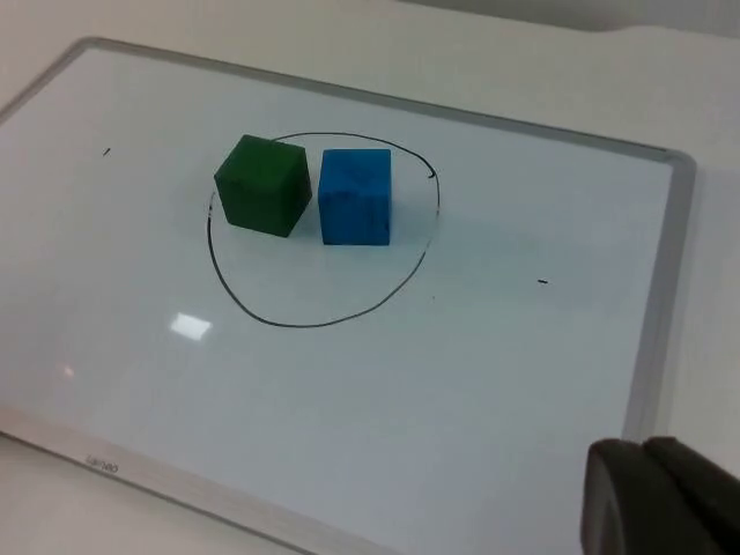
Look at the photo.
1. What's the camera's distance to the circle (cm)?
about 50.4 centimetres
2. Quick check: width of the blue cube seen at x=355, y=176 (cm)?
about 4.9 centimetres
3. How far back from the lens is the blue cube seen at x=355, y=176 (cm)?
about 49.3 centimetres
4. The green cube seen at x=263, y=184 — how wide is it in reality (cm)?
about 7.5 centimetres
